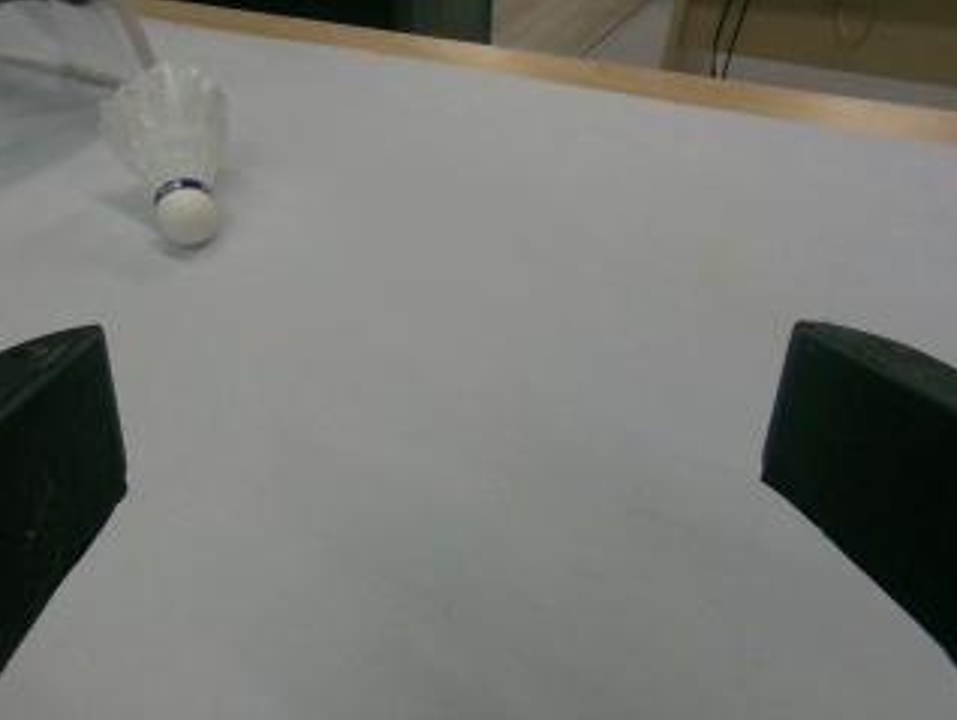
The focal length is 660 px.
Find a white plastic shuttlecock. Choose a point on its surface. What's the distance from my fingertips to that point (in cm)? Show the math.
Where the fingertips would meet: pixel (447, 396), depth ≈ 11.2 cm
White plastic shuttlecock: pixel (164, 115), depth ≈ 29.6 cm
Forward = object depth - fingertip depth = 29.6 - 11.2 = 18.4 cm
Right of the fingertips ≈ -11.4 cm
Down from the fingertips ≈ -11.6 cm
Distance = sqrt(forward^2 + right^2 + down^2) = sqrt(18.4^2 + (-11.4)^2 + (-11.6)^2) = 24.6 cm
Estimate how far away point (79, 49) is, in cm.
43.7
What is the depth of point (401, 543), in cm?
18.5
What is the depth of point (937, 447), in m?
0.067
